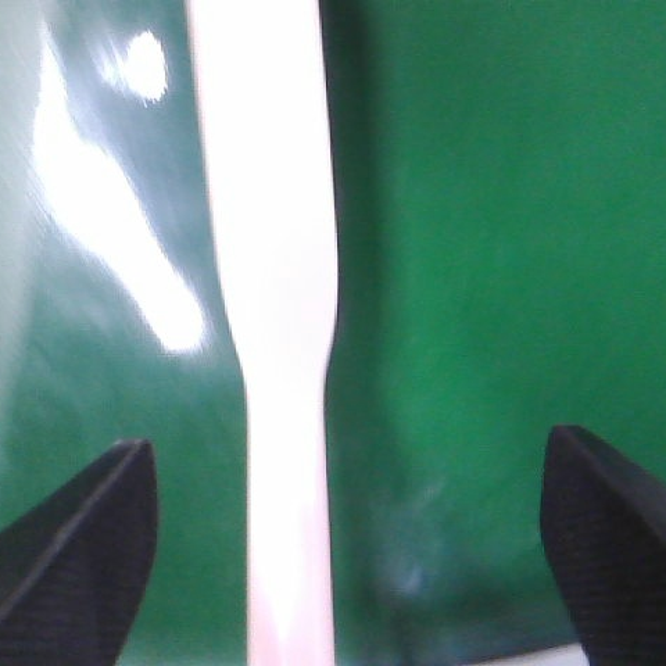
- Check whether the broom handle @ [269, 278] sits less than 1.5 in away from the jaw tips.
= no
